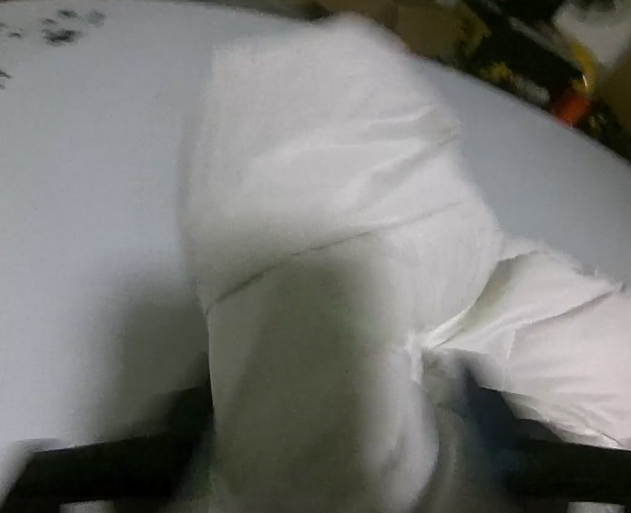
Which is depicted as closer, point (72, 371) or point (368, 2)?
point (72, 371)

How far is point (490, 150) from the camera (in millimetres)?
383

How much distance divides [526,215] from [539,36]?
4.057 feet

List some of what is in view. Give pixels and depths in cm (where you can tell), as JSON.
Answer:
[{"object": "white table", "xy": [42, 212], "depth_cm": 20.8}, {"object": "large white garment", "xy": [337, 187]}]

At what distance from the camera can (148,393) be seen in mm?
181

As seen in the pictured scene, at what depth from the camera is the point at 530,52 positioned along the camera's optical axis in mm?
1129

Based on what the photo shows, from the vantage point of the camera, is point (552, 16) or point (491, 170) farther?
point (552, 16)

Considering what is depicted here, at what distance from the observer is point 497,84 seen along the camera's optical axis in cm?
128.5

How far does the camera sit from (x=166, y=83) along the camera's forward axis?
29.9 centimetres

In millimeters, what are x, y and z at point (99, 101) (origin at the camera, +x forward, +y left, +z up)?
(268, 188, 132)

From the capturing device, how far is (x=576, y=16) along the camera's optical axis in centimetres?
128.3

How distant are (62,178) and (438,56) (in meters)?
1.352

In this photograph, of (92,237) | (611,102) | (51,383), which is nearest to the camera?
(51,383)

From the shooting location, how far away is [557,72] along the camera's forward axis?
3.917 feet

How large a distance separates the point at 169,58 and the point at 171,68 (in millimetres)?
18

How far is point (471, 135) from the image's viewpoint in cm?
38.4

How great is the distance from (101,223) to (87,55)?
0.215 metres

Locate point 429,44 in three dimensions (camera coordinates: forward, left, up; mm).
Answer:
(1089, -373, 718)
